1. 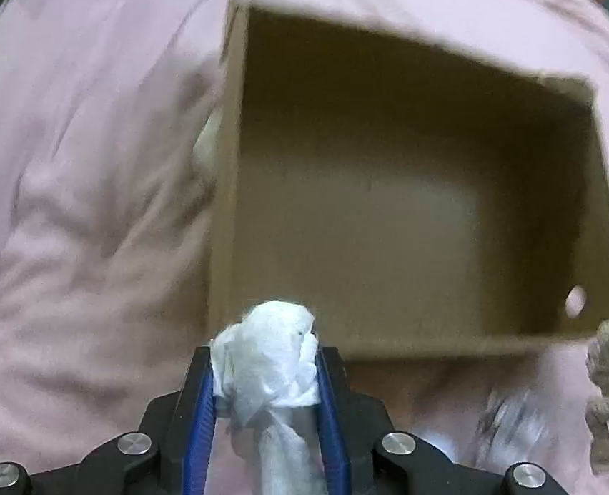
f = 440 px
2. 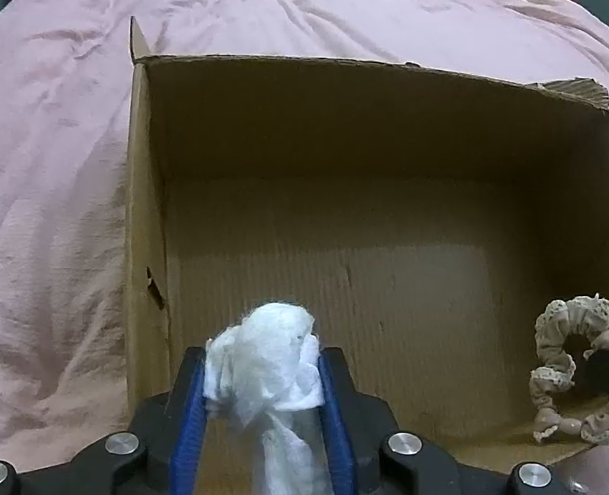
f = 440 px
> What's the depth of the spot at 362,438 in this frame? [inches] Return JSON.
{"result_in": 3.2}
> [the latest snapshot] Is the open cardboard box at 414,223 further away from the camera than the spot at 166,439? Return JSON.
{"result": true}
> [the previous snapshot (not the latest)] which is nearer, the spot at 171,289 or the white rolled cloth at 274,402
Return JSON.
{"result": "white rolled cloth at 274,402"}
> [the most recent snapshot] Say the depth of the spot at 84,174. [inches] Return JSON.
{"result_in": 12.2}
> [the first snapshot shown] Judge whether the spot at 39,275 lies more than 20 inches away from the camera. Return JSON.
{"result": false}
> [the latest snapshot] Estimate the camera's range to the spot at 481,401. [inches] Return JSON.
{"result_in": 9.6}
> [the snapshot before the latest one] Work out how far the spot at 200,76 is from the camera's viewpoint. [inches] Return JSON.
{"result_in": 14.8}
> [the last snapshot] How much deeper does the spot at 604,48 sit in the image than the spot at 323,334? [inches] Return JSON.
{"result_in": 19.9}
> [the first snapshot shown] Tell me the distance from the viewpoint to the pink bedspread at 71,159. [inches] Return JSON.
{"result_in": 11.6}
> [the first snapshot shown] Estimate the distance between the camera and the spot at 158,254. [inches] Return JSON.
{"result_in": 11.2}
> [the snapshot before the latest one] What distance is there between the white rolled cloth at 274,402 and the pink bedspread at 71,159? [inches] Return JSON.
{"result_in": 11.0}
